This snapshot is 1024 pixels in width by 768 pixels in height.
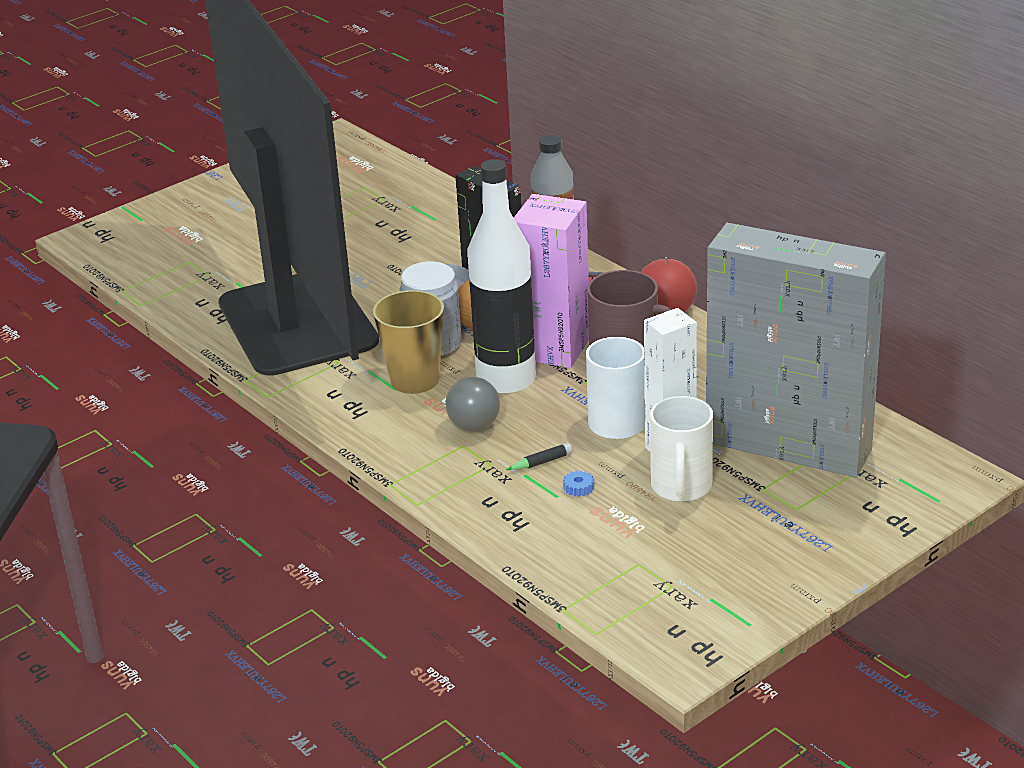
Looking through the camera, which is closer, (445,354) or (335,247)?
(335,247)

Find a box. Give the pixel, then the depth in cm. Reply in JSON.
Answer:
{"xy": [557, 276], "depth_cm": 237.5}

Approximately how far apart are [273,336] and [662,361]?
23.31 inches

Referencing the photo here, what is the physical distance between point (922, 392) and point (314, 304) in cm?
90.2

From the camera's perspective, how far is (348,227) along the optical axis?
2.78m

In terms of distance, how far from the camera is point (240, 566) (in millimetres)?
3402

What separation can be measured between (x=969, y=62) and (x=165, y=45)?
3251mm

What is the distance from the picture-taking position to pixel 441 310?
93.50 inches

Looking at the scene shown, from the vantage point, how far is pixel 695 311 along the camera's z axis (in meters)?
2.54

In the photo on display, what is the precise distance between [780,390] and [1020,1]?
0.61 meters

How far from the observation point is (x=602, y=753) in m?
2.98

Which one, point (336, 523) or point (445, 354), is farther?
point (336, 523)

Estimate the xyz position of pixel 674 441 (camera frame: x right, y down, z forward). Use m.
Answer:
(0.183, 0.065, 2.162)

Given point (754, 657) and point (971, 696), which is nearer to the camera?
point (754, 657)

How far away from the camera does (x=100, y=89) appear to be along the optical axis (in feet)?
16.67

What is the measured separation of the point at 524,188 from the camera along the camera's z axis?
338.9 centimetres

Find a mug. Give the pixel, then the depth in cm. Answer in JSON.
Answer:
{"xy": [681, 448], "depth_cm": 214.8}

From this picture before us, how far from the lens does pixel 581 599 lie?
2074 mm

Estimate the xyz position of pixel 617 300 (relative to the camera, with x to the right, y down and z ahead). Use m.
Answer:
(0.136, -0.107, 2.470)
